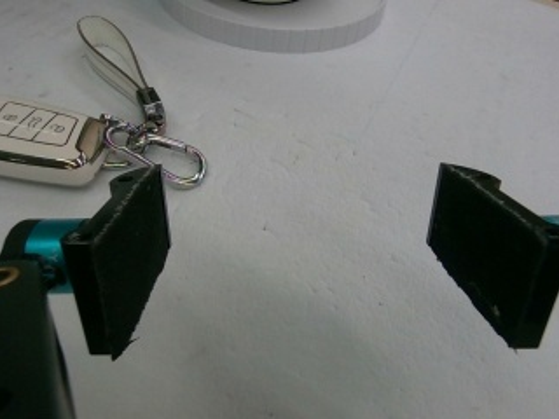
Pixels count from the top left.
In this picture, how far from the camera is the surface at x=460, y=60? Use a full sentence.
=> The distance between the lens and the surface at x=460, y=60 is 25.3cm.
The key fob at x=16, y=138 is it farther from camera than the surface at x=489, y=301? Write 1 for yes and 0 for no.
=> 1
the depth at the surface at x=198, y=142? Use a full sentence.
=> The estimated depth of the surface at x=198, y=142 from the camera is 18.1cm.
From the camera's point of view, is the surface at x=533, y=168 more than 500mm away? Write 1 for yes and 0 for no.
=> 0
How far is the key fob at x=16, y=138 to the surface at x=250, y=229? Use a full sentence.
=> The estimated distance from the surface at x=250, y=229 to the key fob at x=16, y=138 is 10.0cm.
